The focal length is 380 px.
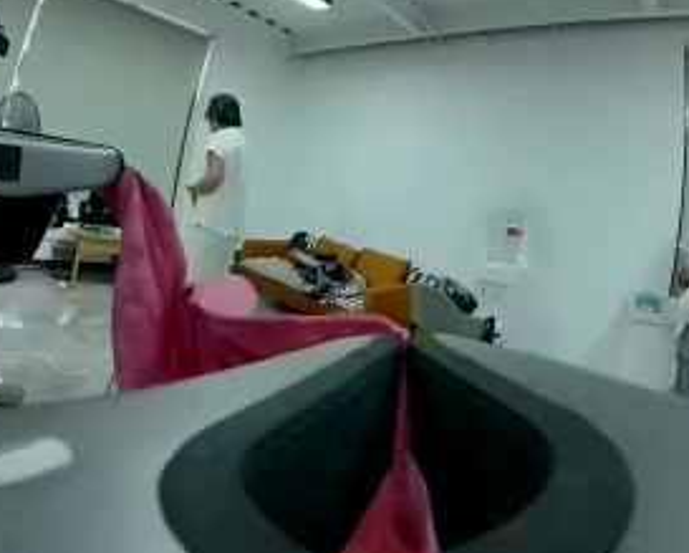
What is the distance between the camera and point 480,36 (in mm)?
2681

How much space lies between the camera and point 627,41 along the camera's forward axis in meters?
1.927

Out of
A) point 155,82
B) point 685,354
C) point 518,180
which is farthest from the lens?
point 155,82

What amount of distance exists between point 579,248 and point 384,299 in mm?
1466

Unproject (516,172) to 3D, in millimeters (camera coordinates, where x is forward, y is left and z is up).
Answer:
(2650, -1308, 737)

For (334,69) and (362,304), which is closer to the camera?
(362,304)

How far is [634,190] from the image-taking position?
210.2 cm

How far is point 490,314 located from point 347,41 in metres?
3.083

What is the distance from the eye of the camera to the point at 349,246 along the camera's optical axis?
3790 mm

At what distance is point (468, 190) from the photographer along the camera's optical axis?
2.937 meters

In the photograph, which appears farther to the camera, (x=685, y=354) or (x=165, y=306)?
(x=685, y=354)

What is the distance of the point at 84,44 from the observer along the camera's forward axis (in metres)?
2.857

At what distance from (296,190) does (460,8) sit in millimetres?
2620

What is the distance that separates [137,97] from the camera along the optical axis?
11.093 ft

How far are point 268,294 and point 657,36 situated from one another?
3925 millimetres

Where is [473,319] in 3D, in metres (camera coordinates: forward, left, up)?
(2.088, -0.693, -0.257)

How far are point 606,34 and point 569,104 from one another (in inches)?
25.46

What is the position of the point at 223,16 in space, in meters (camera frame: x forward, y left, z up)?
(3.468, 1.440, 2.710)

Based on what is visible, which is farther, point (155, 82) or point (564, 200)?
point (155, 82)

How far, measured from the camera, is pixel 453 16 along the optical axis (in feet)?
8.701

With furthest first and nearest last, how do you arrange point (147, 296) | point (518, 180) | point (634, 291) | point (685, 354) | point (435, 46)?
point (435, 46)
point (518, 180)
point (634, 291)
point (685, 354)
point (147, 296)

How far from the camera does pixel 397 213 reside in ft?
11.206

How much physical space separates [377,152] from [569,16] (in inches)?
82.99
